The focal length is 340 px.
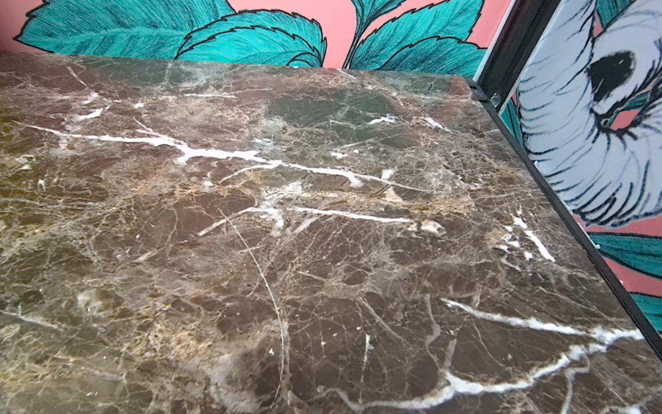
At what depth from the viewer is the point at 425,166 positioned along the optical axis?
295 millimetres

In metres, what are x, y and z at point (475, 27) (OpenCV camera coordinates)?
(0.160, -0.187, 0.434)

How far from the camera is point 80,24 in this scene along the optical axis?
0.36 metres

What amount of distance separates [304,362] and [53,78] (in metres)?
0.34

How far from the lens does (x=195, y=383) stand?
0.15 m

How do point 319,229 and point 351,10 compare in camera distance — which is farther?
point 351,10

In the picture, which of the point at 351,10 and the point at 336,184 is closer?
the point at 336,184

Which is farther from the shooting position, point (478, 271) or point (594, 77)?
point (594, 77)

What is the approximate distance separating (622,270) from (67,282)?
1.359 ft

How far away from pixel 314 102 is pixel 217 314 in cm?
22.4

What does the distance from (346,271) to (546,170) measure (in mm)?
298

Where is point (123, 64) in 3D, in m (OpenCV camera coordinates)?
(-0.208, -0.132, 0.336)

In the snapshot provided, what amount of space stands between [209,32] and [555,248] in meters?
0.38

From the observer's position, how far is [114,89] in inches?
12.01

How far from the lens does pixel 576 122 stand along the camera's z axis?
14.60 inches

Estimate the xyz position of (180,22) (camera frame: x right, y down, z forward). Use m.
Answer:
(-0.166, -0.185, 0.377)

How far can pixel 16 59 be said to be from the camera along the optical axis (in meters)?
0.31

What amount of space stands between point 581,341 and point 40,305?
300 millimetres

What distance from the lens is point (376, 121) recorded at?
0.33 meters

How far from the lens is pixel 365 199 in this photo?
25.6 cm

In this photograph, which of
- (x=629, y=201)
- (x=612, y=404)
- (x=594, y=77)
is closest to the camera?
(x=612, y=404)

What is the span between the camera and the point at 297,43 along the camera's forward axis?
1.349 feet

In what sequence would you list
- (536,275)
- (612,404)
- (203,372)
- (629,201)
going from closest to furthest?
(203,372), (612,404), (536,275), (629,201)
